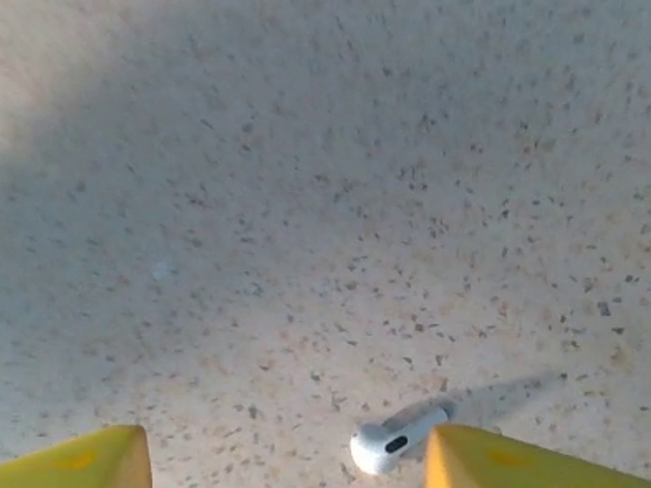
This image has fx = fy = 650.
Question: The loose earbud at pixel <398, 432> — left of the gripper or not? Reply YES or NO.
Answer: NO

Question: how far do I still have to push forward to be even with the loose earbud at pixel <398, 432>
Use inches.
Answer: 3.4 inches

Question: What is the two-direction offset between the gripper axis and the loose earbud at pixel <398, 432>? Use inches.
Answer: right by 1.4 inches, down by 3.2 inches

